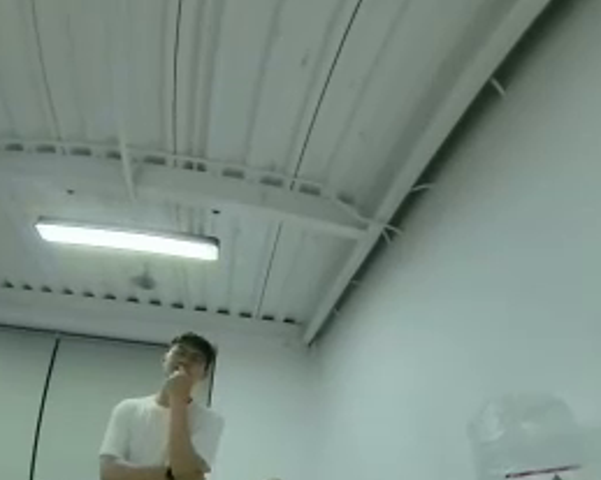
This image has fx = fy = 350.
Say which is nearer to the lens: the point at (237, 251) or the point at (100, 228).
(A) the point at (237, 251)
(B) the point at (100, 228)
B
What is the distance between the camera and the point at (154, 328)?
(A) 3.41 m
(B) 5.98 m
A
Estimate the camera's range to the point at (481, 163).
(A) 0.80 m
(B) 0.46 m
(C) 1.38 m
C
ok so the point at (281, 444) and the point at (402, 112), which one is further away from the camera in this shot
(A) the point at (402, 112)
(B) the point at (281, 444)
B
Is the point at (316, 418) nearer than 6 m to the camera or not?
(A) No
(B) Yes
B
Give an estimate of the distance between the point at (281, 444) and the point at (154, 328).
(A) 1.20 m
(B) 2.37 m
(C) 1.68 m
C
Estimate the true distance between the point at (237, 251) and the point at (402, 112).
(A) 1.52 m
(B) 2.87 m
A
